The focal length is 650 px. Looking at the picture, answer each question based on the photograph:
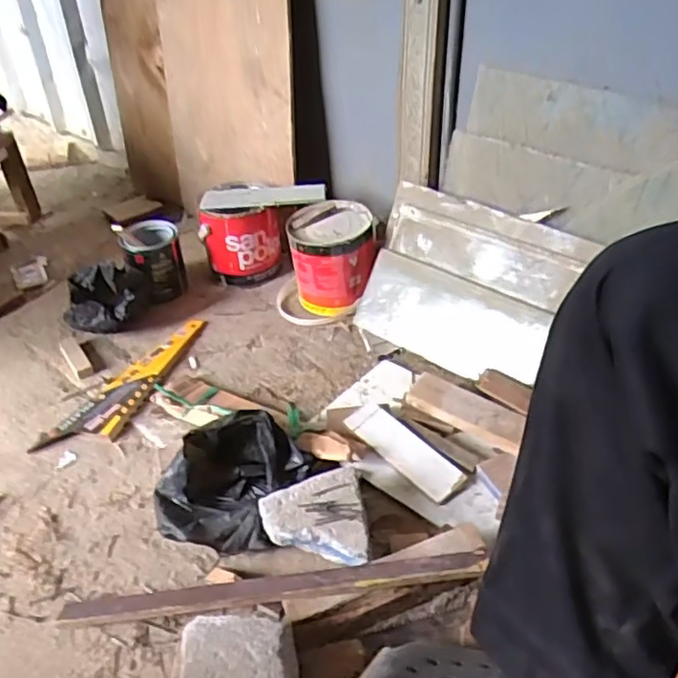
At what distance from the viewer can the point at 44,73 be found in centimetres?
177.5

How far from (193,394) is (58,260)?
0.61m

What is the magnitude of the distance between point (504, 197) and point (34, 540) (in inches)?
33.15

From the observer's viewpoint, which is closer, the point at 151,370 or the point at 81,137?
the point at 151,370

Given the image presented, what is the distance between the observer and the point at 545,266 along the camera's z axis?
0.98 m

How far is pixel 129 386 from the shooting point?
1.04 m

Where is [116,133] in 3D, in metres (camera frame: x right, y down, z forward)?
(-0.620, -0.574, 1.809)

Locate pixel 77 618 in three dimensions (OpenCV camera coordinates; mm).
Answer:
(-297, 317, 737)

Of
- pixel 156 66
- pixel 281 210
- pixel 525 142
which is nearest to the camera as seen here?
pixel 525 142

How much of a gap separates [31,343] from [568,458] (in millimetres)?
992

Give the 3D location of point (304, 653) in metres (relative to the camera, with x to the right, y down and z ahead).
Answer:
(-0.038, 0.339, 0.698)

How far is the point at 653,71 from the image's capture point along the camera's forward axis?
83.7 cm

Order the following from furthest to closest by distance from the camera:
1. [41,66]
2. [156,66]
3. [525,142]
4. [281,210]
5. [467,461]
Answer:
1. [41,66]
2. [156,66]
3. [281,210]
4. [525,142]
5. [467,461]

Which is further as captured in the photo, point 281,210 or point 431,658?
point 281,210

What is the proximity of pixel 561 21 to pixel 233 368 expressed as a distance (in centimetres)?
69.8

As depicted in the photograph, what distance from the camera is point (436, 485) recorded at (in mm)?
859

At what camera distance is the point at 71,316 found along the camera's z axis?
1.11 metres

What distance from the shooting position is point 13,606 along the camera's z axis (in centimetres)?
76.6

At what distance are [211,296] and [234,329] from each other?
0.13 metres

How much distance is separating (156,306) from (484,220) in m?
0.61

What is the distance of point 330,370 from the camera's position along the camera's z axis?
42.49 inches

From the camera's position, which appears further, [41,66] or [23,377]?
[41,66]

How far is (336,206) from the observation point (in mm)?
1160
